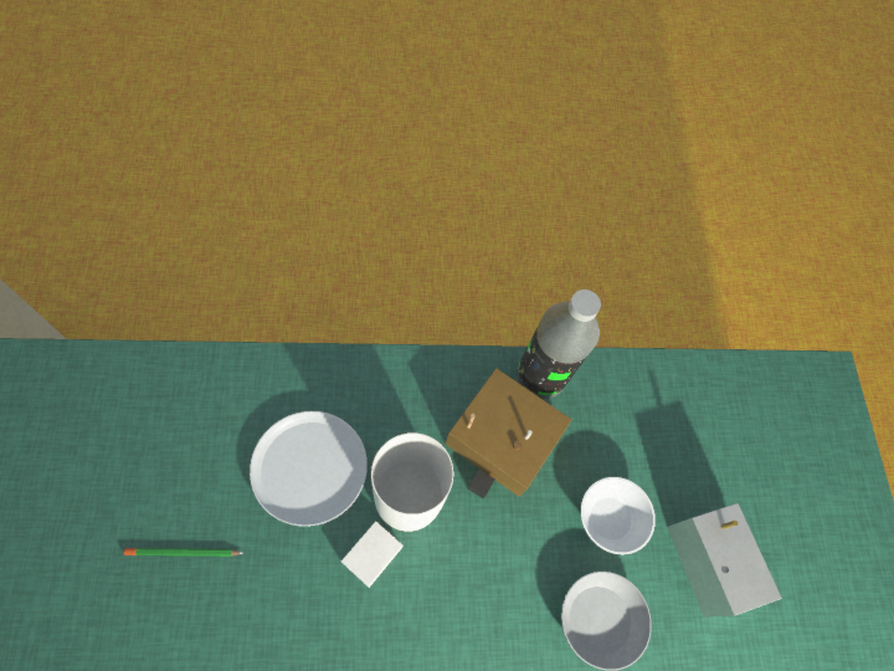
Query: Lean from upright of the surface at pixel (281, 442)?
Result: 89°
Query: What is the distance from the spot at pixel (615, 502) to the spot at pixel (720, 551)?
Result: 126 mm
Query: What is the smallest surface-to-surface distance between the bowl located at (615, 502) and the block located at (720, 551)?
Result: 27 mm
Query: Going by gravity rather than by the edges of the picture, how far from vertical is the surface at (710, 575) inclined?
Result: 1°
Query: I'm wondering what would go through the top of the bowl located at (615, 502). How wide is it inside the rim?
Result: 82 mm
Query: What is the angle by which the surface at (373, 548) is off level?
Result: 0°
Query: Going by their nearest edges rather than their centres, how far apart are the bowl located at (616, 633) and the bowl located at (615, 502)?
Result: 21 mm
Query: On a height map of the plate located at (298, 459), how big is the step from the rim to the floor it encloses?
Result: 12 mm
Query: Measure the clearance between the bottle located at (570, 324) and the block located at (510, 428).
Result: 16 mm
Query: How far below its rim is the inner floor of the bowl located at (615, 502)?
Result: 27 mm
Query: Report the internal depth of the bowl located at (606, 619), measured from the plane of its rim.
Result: 24 mm
